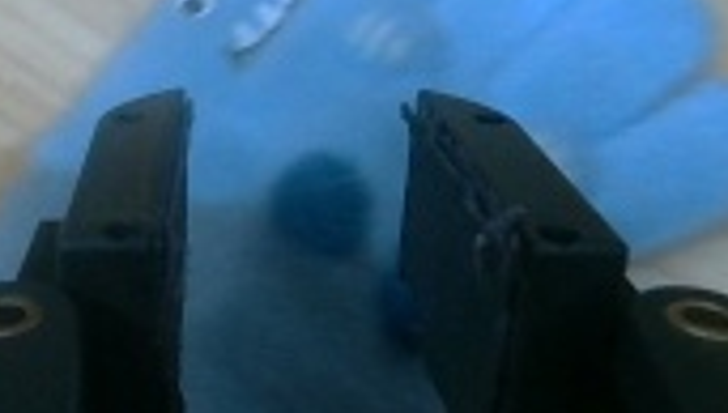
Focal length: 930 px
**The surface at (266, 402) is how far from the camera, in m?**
The depth is 0.100 m.

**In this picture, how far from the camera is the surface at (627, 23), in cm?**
The camera is 14.5 cm from the surface at (627, 23).

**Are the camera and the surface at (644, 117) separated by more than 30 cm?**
No

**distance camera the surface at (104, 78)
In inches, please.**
The depth is 5.6 in.

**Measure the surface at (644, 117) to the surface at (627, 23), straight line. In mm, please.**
Roughly 16 mm in a straight line.

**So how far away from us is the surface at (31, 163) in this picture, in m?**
0.135 m or so.

